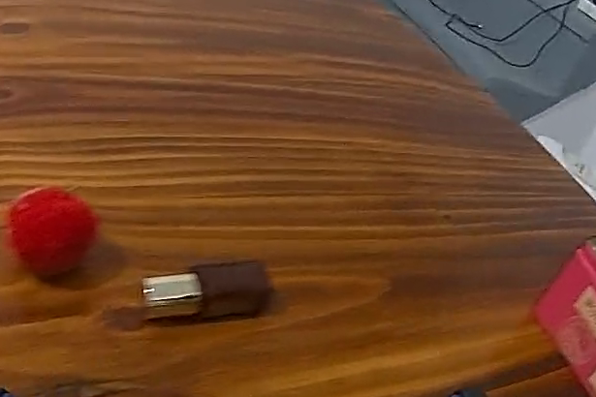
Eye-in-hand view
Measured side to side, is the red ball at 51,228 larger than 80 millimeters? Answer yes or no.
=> no
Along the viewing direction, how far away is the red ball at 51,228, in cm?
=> 25.0 centimeters
